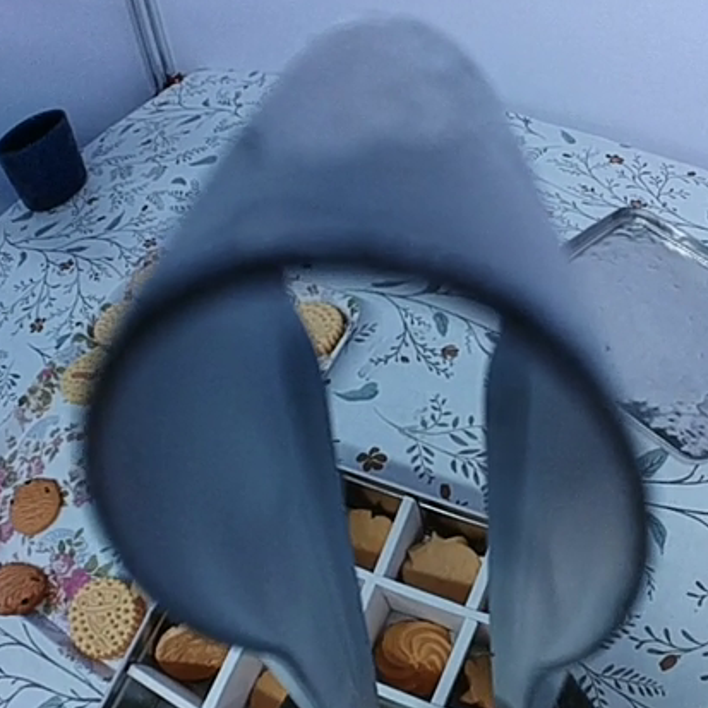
Side of the orange cookie at (36, 499) the gripper is on (as seen in the image): right
To line up with the gripper, the tan swirl cookie at (105, 611) should be shifted sideways, as seen in the image, to the right.
